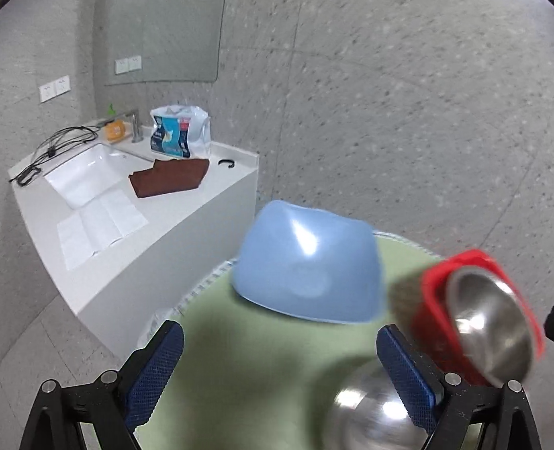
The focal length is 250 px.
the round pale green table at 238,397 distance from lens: 20 cm
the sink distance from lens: 71 cm
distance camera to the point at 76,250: 45 cm
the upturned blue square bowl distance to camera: 35 cm
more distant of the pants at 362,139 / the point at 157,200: not in this picture
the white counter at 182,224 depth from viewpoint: 52 cm
